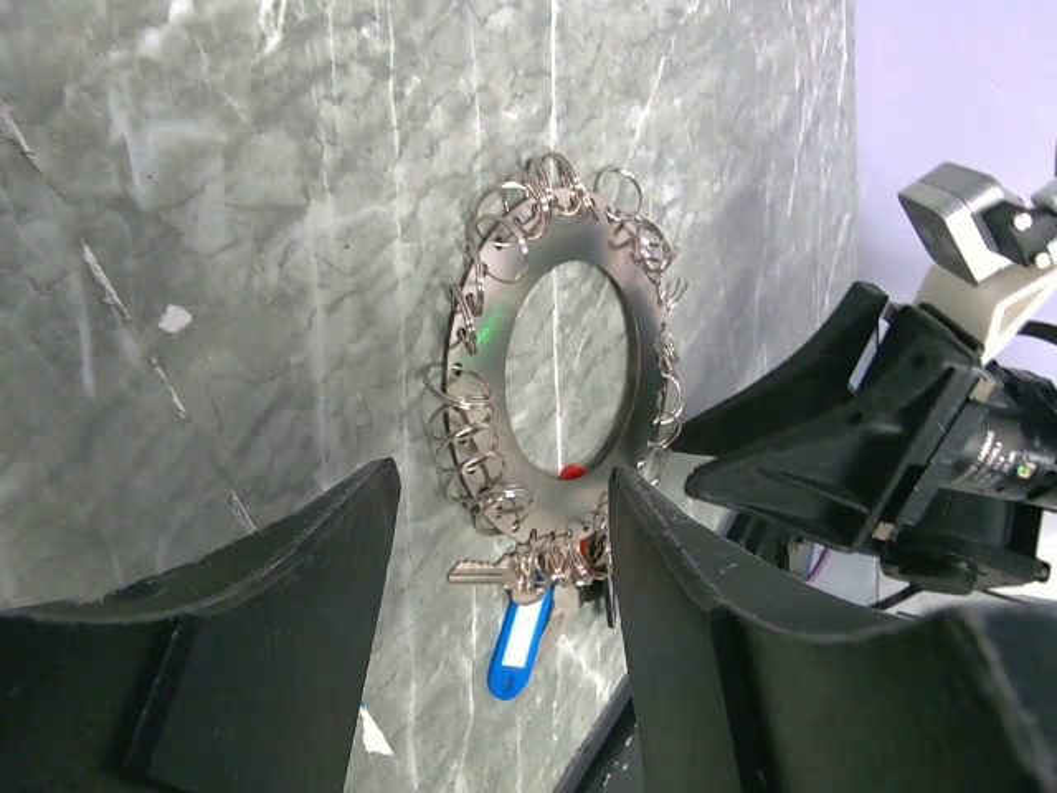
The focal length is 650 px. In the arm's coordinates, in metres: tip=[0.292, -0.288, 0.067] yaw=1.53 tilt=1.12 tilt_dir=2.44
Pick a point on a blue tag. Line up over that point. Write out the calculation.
Blue tag: pixel (519, 638)
Going straight down, the gripper lands at: (355, 451)
Gap right in the picture: about 0.075 m
Gap up in the picture: about -0.082 m
Picture right, in the arm's axes = (cos(yaw), sin(yaw)) = (cos(1.53), sin(1.53)) = (0.041, 0.999)
Picture up, in the arm's axes = (-sin(yaw), cos(yaw)) = (-0.999, 0.041)
Move = gap right * picture right + gap up * picture up = 0.075 * (0.041, 0.999) + (-0.082) * (-0.999, 0.041) = (0.085, 0.072) m
New position = tip + move = (0.292, -0.288) + (0.085, 0.072) = (0.377, -0.216) m
Length of the move = sqrt(0.085^2 + 0.072^2) = 0.111 m
Lined up to begin with (within 0.02 m)? 0.111 >= 0.02, so no
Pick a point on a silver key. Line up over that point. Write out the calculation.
Silver key: pixel (476, 574)
Going straight down, the gripper lands at: (355, 451)
Gap right in the picture: about 0.052 m
Gap up in the picture: about -0.050 m
Picture right, in the arm's axes = (cos(yaw), sin(yaw)) = (cos(1.53), sin(1.53)) = (0.041, 0.999)
Picture up, in the arm's axes = (-sin(yaw), cos(yaw)) = (-0.999, 0.041)
Move = gap right * picture right + gap up * picture up = 0.052 * (0.041, 0.999) + (-0.050) * (-0.999, 0.041) = (0.052, 0.050) m
New position = tip + move = (0.292, -0.288) + (0.052, 0.050) = (0.344, -0.238) m
Length of the move = sqrt(0.052^2 + 0.050^2) = 0.072 m
Lined up to begin with (within 0.02 m)? 0.072 >= 0.02, so no
